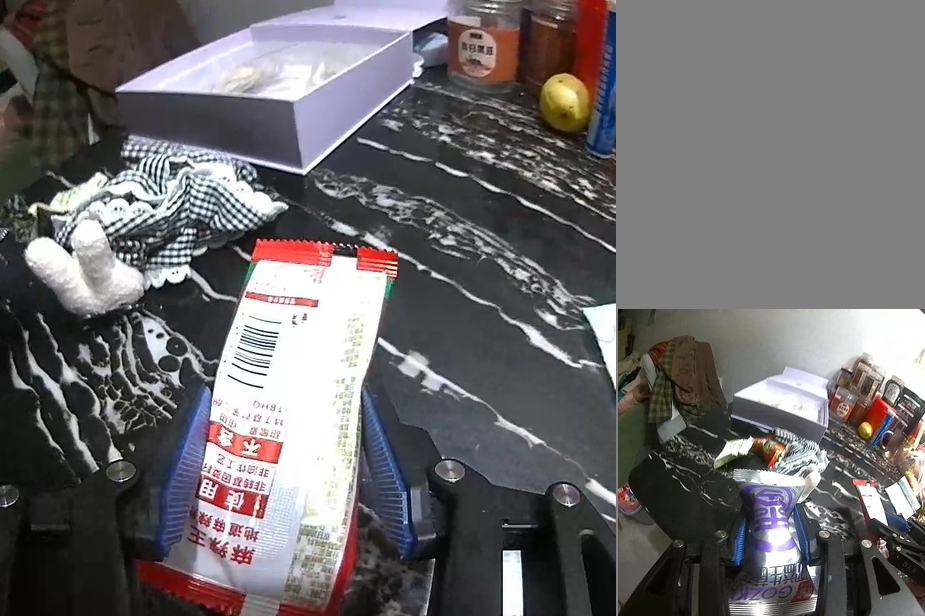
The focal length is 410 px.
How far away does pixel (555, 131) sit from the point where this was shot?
30.1 centimetres
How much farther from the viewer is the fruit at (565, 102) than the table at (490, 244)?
4.9 centimetres
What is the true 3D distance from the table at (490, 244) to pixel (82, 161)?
38.6 centimetres
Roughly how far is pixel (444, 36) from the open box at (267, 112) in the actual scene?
34.0 centimetres
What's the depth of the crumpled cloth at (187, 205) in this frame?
20.0 centimetres
